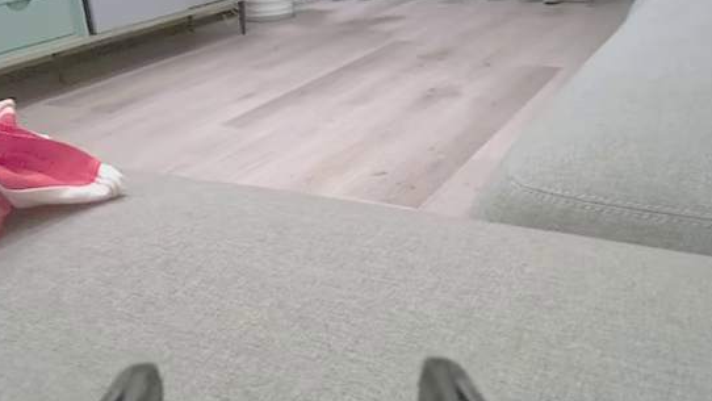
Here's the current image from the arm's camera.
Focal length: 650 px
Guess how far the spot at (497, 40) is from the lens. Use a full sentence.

From where the picture was taken, the spot at (497, 40) is about 2.757 m away.

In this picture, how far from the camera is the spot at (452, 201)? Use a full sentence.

As far as I can tell, the spot at (452, 201) is 1.338 m from the camera.

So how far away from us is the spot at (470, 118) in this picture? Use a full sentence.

Seen from the camera, the spot at (470, 118) lies at a depth of 1.831 m.

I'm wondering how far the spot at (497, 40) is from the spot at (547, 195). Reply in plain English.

Straight-line distance, the spot at (547, 195) to the spot at (497, 40): 2.332 m.

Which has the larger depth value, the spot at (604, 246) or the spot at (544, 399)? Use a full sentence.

Of the two, the spot at (604, 246) and the spot at (544, 399), the farther is the spot at (604, 246).

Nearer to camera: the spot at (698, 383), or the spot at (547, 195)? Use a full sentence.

For the spot at (698, 383) versus the spot at (547, 195), closer to the camera is the spot at (698, 383).

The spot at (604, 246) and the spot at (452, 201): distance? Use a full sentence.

The vector from the spot at (604, 246) to the spot at (452, 201) has a length of 0.974 m.

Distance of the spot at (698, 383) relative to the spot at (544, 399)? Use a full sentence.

distance from the spot at (544, 399) to the spot at (698, 383) is roughly 0.056 m

